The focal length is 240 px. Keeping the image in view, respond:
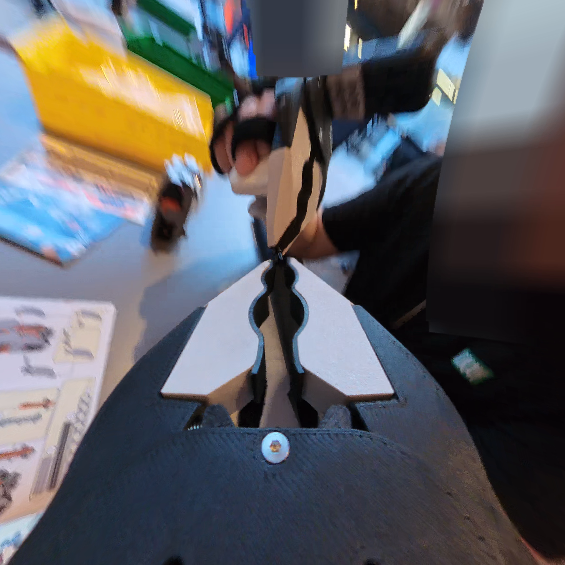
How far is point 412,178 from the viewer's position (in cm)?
37.5

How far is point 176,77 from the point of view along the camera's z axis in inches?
26.07

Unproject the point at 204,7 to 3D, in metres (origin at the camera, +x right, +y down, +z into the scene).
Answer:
(-0.447, -1.581, 1.361)

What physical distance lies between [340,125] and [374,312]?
1202 mm

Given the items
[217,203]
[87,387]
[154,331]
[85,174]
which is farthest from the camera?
[217,203]

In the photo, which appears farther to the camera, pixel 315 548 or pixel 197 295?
pixel 197 295

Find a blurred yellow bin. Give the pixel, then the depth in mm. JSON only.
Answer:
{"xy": [116, 101], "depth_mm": 391}

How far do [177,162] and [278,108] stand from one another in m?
0.244

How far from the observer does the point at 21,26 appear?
569mm

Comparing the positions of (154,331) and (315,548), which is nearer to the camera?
(315,548)

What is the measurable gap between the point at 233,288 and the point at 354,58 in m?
0.217

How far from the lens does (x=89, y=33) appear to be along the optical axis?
0.739m

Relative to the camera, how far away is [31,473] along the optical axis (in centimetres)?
18.2

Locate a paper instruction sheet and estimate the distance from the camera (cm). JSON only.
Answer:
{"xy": [46, 367], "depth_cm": 22.6}

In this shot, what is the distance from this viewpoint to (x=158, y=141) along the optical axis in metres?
0.451

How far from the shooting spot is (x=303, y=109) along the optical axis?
0.176 m

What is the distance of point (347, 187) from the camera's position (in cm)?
371.4

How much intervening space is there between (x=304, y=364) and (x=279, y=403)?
28.8 cm

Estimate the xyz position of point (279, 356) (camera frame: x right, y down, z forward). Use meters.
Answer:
(-0.004, 0.115, 0.370)
